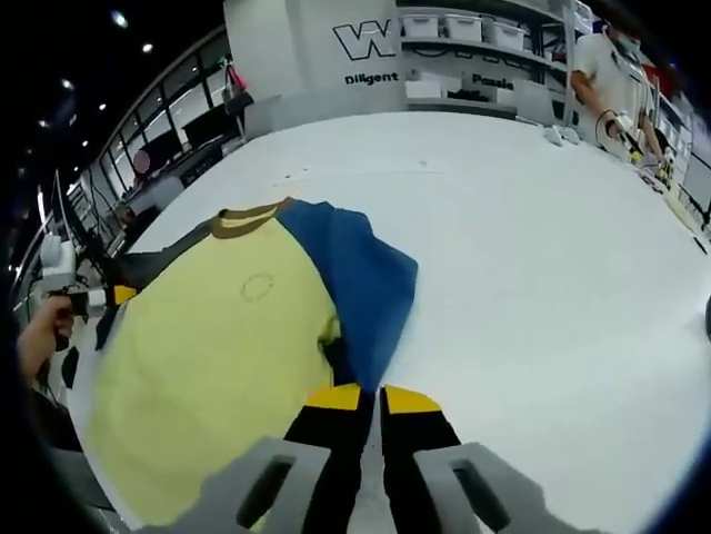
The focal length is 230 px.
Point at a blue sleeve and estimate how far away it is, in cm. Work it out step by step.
Pixel: (369, 277)
Edges: (331, 297), (411, 259)
Span in pixels = sqrt((411 - 331)**2 + (297 - 259)**2) = 89 px
Actual span ~ 6.6 cm
Distance = focal length * actual span / span in pixels = 230 * 6.6 / 89 = 17.1 cm
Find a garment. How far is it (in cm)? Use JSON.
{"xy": [213, 364], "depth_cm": 14.5}
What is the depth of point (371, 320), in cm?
14.0
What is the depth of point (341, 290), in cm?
16.1
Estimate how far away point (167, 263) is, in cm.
25.5
